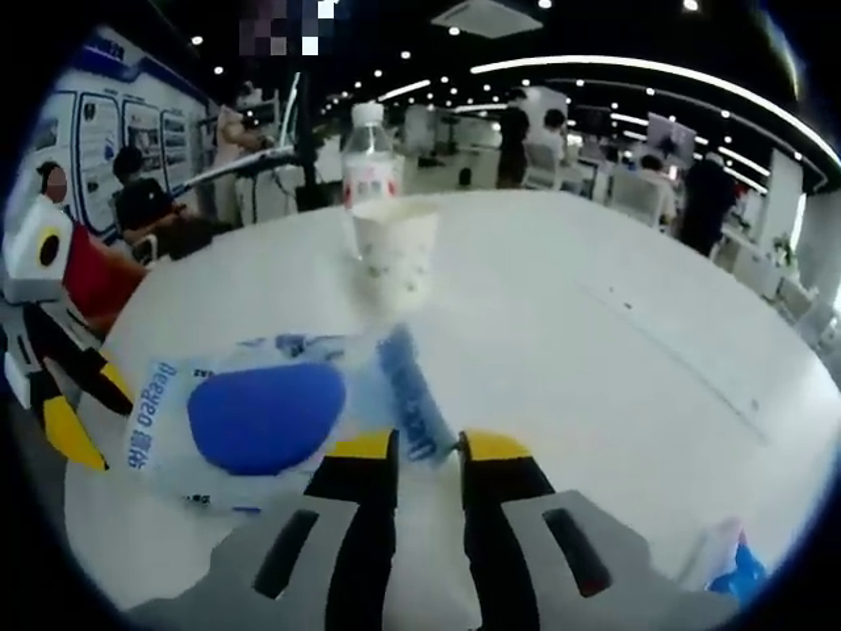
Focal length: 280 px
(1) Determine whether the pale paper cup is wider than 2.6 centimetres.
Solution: Yes.
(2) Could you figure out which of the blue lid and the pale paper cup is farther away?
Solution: The pale paper cup.
